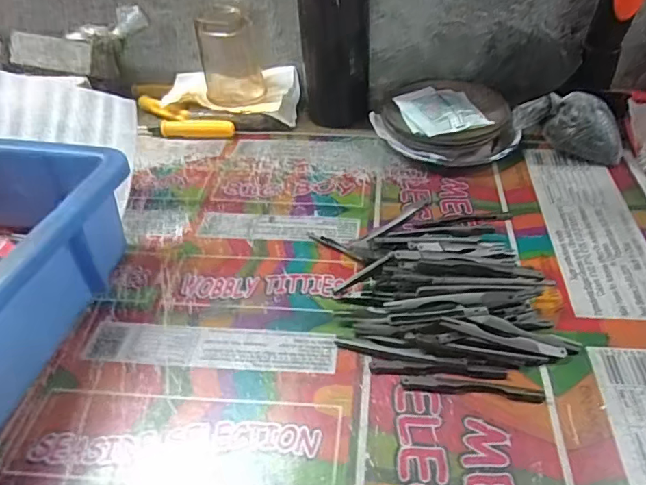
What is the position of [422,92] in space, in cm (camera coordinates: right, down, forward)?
(9.7, -14.6, 48.5)

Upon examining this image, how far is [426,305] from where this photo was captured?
12.19 inches

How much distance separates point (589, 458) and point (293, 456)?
0.499 feet

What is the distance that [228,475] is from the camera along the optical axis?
0.842ft

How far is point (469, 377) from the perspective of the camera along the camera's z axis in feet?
0.94

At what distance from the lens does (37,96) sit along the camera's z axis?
1.396 feet

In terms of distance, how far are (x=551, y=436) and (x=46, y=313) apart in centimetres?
29.1

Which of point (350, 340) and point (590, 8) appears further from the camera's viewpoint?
point (590, 8)

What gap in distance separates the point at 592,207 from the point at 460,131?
0.424 feet

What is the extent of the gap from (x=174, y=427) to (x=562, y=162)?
383 mm

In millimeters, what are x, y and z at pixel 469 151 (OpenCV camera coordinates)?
(136, -85, 460)

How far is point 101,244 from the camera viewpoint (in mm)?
338

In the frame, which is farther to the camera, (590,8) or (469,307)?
(590,8)

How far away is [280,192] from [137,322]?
160 millimetres

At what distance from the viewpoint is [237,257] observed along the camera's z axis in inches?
14.78

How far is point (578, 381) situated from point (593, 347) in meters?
0.03

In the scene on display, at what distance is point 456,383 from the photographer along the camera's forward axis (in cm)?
28.4

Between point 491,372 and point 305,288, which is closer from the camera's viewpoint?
point 491,372

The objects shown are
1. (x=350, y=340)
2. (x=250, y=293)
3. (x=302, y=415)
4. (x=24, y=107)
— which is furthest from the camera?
(x=24, y=107)

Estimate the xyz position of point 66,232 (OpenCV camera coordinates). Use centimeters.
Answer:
(-14.4, -0.6, 29.7)

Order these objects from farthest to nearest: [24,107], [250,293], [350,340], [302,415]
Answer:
[24,107]
[250,293]
[350,340]
[302,415]

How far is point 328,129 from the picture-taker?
1.678 feet

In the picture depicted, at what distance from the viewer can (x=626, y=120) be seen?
450 millimetres
